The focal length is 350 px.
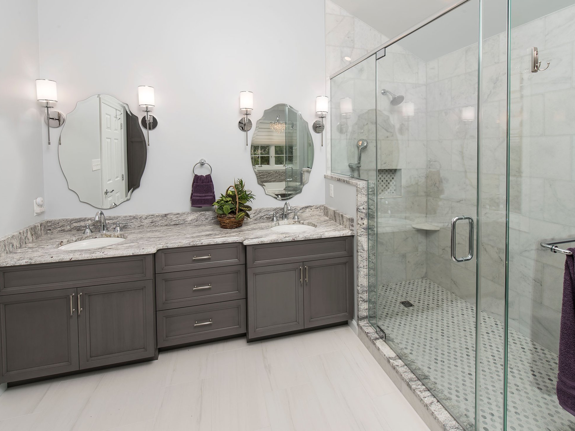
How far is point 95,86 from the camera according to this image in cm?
264

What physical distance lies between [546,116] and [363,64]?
145 centimetres

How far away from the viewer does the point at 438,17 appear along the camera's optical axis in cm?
176

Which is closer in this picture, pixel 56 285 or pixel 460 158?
pixel 460 158

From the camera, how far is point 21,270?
2.01 meters

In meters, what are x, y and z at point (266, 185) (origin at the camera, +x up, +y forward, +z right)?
(0.26, 3.08, -0.19)

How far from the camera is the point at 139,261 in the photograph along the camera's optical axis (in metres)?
2.21

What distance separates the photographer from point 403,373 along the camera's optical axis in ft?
6.61

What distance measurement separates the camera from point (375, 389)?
6.70 ft

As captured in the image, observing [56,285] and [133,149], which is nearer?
[56,285]

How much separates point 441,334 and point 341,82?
2.11 meters

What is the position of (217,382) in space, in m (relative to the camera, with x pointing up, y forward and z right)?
(-1.01, 2.13, -0.42)

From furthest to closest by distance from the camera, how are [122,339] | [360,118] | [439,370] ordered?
[360,118]
[122,339]
[439,370]

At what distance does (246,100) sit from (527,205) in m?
2.13

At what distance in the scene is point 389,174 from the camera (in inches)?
89.1

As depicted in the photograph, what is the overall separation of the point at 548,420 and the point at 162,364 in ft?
6.88

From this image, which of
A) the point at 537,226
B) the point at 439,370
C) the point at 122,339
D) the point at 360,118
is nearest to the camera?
the point at 537,226

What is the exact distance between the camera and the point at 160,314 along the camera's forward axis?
2343 millimetres

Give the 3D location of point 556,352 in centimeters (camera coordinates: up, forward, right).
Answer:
(-56, 145, 110)

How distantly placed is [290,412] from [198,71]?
2.53 meters

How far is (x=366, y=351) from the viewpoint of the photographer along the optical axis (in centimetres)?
244

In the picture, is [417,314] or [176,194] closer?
[417,314]

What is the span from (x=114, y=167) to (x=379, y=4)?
2.49 meters
